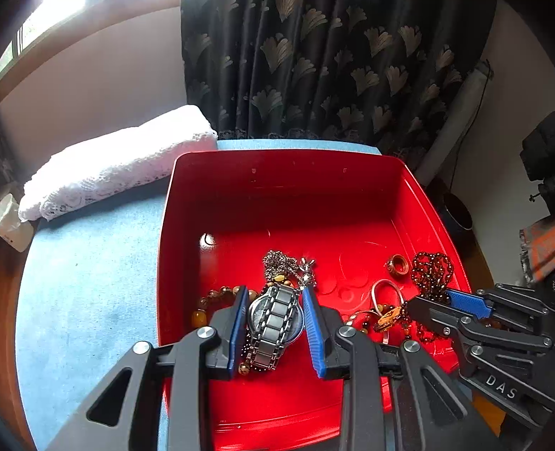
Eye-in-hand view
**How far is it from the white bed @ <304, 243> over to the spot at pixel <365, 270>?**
not in frame

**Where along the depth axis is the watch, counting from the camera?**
about 0.10 meters

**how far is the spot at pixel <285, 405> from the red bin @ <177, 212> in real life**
about 0.18 meters

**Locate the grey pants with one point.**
grey pants not found

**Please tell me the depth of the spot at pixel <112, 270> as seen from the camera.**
about 0.17 meters

